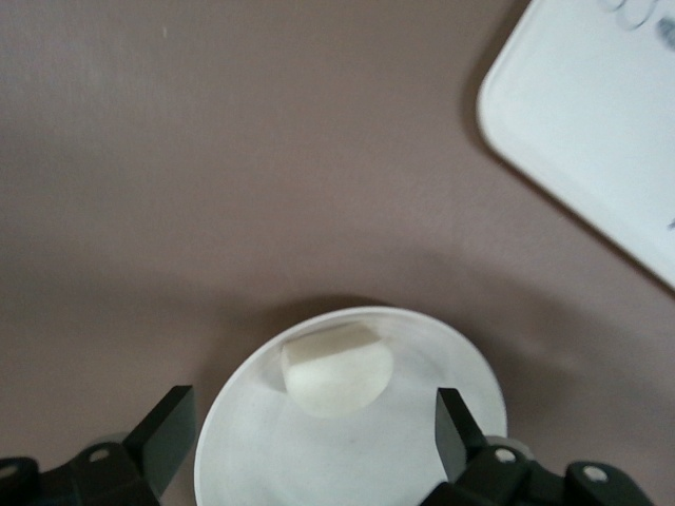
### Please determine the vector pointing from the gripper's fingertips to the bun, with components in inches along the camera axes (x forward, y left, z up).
(3.7, -0.3, -0.3)

